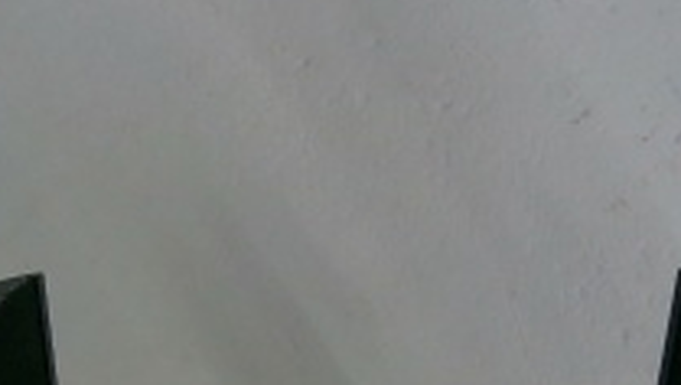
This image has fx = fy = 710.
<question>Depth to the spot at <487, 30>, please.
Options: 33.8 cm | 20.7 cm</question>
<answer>20.7 cm</answer>
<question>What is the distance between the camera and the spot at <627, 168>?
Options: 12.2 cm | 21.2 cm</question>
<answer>21.2 cm</answer>
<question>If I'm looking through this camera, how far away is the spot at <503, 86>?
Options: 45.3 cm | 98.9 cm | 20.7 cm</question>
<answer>20.7 cm</answer>
